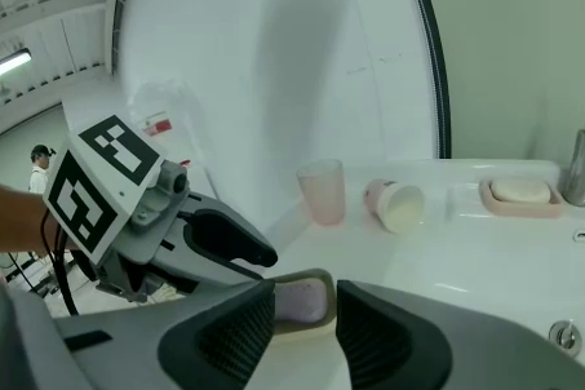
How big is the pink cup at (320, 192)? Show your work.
Physical size: about 11.1 cm
Endpoints: (320, 160), (320, 224)
Size in the image = 224 - 160 = 64 px
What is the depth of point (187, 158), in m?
1.023
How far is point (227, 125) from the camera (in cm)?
72.5
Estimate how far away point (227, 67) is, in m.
0.581
